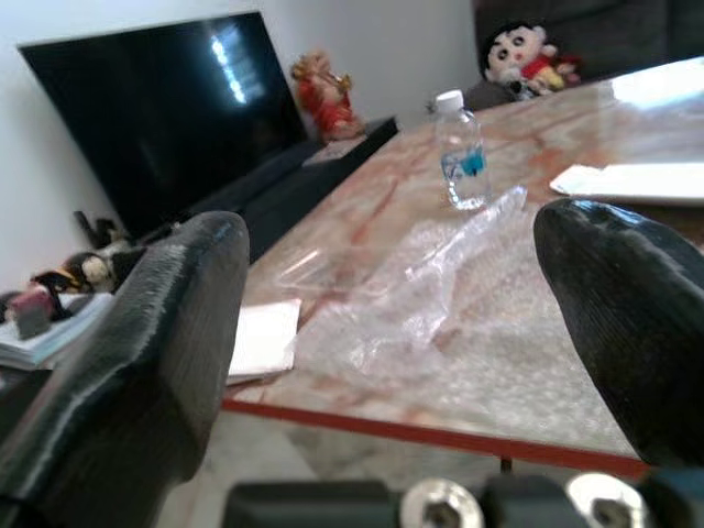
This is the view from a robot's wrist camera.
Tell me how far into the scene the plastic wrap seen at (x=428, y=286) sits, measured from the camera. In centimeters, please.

38.0 centimeters

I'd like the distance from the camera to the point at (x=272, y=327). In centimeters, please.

41.9 centimeters

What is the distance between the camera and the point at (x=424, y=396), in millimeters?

293 millimeters

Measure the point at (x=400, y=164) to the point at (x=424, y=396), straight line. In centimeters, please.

59.5 centimeters

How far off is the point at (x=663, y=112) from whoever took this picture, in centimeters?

61.1 centimeters

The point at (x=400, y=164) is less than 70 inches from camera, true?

yes

